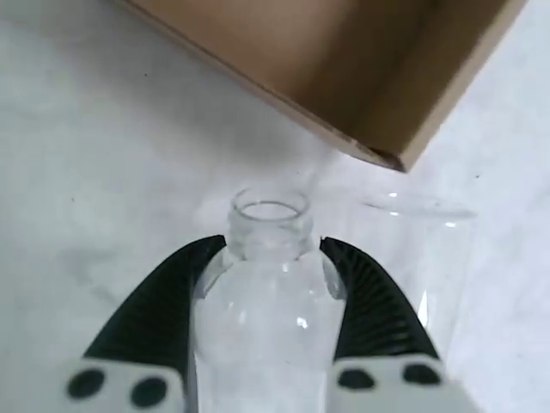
[INFO] the point at (411, 29) distance to camera: 5.6 inches
[INFO] the point at (118, 303) camera range: 6.0 inches
[INFO] the point at (131, 172) depth (from camera): 5.7 inches
